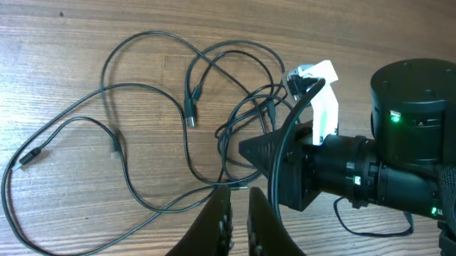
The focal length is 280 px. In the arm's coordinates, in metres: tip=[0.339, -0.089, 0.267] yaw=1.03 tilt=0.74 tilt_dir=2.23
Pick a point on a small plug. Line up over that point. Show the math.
Small plug: at (28, 157)
Going straight down, the gripper lands at: (172, 173)
Gap right in the picture ≈ -0.156 m
Gap up in the picture ≈ 0.016 m
Picture right, in the arm's axes = (cos(yaw), sin(yaw)) = (cos(1.03), sin(1.03)) = (0.515, 0.857)
Picture up, in the arm's axes = (-sin(yaw), cos(yaw)) = (-0.857, 0.515)
Move = gap right × picture right + gap up × picture up = -0.156 × (0.515, 0.857) + 0.016 × (-0.857, 0.515) = (-0.094, -0.125) m
Goal = tip + move = (0.339, -0.089) + (-0.094, -0.125) = (0.245, -0.214) m
Distance to move = √((-0.094)² + (-0.125)²) = 0.156 m
Already lined up (within 0.02 m)? 0.156 ≥ 0.02, so no
